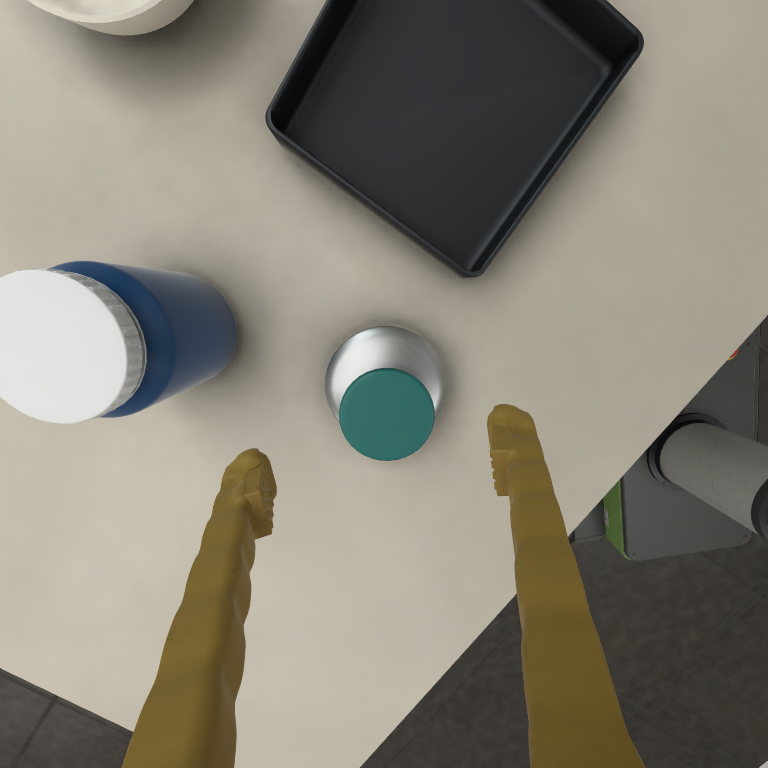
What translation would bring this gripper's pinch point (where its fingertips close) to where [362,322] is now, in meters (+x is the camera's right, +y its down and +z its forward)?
(-0.016, -0.081, 0.139)

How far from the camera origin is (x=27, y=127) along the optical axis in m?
0.278

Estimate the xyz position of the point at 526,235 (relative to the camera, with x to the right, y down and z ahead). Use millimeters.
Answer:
(112, -117, 295)

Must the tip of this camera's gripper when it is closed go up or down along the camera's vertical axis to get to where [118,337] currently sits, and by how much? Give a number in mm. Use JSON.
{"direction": "up", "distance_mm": 53}

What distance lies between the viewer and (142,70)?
0.270 metres

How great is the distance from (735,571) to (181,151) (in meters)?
1.848

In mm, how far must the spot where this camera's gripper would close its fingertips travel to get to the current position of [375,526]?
208

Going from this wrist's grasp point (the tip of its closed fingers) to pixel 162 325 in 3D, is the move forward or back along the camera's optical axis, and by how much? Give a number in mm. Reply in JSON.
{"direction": "forward", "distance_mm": 38}

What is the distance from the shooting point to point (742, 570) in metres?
1.266

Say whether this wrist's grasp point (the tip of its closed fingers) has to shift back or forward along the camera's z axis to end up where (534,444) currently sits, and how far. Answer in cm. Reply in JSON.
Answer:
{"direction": "back", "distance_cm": 4.0}

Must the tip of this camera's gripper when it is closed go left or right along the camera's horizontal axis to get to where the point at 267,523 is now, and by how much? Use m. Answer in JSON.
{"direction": "left", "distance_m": 0.040}

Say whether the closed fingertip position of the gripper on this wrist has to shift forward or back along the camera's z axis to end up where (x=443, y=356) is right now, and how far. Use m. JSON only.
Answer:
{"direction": "forward", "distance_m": 0.145}

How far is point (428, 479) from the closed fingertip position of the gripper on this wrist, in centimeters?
18.4

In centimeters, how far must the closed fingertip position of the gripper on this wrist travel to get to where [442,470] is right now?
18.3

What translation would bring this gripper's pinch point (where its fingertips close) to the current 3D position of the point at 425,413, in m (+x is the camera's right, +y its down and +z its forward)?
(0.033, -0.008, 0.115)

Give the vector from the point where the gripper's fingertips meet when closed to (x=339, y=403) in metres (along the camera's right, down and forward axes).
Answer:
(-0.033, -0.015, 0.121)

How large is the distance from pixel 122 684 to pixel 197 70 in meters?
0.571

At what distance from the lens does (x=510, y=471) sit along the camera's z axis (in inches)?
4.61

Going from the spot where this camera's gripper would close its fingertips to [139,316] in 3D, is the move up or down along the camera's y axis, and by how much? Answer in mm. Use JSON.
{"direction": "up", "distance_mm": 67}

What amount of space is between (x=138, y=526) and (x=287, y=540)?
13.9 centimetres
